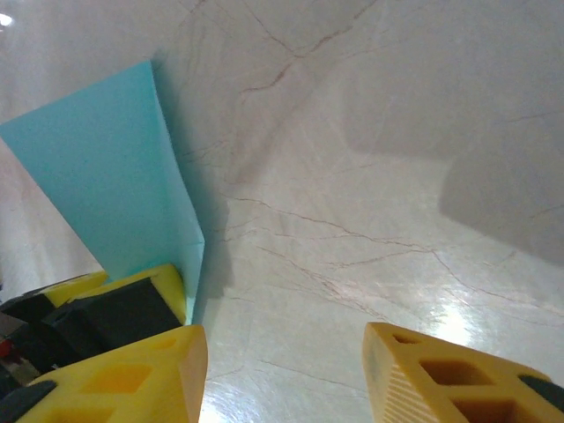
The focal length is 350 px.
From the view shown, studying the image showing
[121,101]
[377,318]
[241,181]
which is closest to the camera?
[377,318]

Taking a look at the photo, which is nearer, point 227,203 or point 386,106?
point 386,106

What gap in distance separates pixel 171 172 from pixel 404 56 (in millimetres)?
135

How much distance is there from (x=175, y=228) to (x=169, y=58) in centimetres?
9.4

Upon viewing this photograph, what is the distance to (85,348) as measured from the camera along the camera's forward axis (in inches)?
6.18

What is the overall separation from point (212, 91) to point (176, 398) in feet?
0.439

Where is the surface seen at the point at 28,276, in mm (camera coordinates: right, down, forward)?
(-321, 82, 441)

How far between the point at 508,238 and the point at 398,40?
7.1cm

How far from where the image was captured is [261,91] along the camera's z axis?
14.7 centimetres

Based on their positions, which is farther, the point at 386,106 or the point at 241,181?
the point at 241,181

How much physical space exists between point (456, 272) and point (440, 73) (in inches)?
2.59

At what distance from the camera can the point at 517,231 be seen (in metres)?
0.104

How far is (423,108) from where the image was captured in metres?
0.111

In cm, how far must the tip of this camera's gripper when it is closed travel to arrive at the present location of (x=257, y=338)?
10.7

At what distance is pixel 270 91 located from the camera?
0.144 m

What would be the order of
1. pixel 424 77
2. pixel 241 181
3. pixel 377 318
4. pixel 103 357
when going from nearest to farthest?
pixel 103 357, pixel 424 77, pixel 377 318, pixel 241 181

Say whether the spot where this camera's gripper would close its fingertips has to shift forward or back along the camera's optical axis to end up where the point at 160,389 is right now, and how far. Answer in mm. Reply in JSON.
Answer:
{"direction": "back", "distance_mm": 29}

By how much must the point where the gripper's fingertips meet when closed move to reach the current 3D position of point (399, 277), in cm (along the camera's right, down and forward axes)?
(4.5, -1.1, 3.9)

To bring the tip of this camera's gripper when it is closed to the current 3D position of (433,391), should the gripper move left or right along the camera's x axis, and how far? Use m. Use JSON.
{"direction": "right", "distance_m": 0.025}

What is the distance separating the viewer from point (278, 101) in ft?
0.470

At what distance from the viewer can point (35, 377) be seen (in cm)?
14.8

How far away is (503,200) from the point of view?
10.4 cm

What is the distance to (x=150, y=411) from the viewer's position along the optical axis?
0.059 metres

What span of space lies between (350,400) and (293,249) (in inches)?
3.04

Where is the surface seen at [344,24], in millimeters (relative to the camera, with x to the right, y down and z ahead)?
(23, -65, 119)

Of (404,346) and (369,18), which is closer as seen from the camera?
(404,346)

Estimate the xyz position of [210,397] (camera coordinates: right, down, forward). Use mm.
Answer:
(-48, 130, 242)
